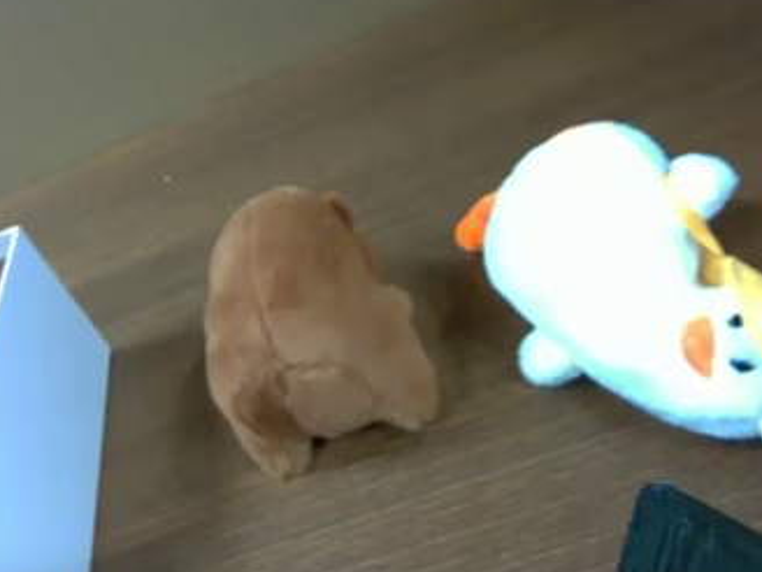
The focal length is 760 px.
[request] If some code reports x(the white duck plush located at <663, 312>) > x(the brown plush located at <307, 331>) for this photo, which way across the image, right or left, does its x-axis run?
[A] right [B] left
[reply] [A] right
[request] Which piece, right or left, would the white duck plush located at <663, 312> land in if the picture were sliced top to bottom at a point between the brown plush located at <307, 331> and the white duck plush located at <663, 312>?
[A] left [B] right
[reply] [B] right
